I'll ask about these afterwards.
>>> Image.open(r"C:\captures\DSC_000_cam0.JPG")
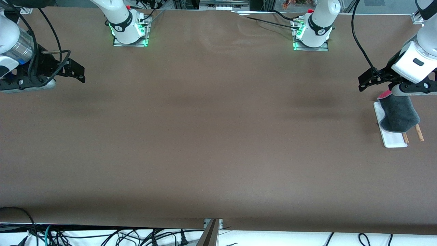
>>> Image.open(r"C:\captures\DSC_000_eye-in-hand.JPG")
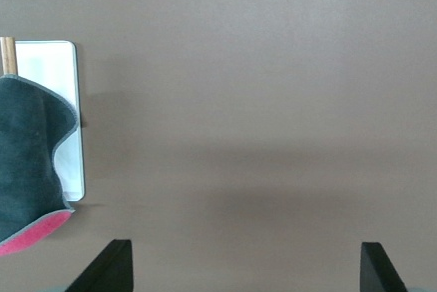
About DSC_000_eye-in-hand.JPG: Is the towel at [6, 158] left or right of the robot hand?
left
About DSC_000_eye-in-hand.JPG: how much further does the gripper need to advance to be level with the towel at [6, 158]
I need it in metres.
0.305 m
